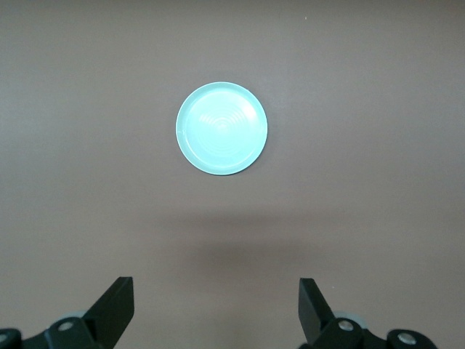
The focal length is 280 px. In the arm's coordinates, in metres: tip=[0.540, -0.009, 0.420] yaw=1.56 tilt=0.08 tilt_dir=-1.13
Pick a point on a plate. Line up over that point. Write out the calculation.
Plate: at (221, 125)
Spot straight below the gripper: (245, 181)
Error right in the picture ≈ -0.046 m
Error up in the picture ≈ 0.117 m
Picture right, in the arm's axes = (cos(yaw), sin(yaw)) = (cos(1.56), sin(1.56)) = (0.011, 1.000)
Picture up, in the arm's axes = (-sin(yaw), cos(yaw)) = (-1.000, 0.011)
Move = error right · picture right + error up · picture up = -0.046 · (0.011, 1.000) + 0.117 · (-1.000, 0.011) = (-0.118, -0.045) m
Target = tip + move = (0.540, -0.009) + (-0.118, -0.045) = (0.422, -0.054) m
Distance to move = √((-0.118)² + (-0.045)²) = 0.126 m
Lined up to begin with (within 0.02 m)? 0.126 ≥ 0.02, so no
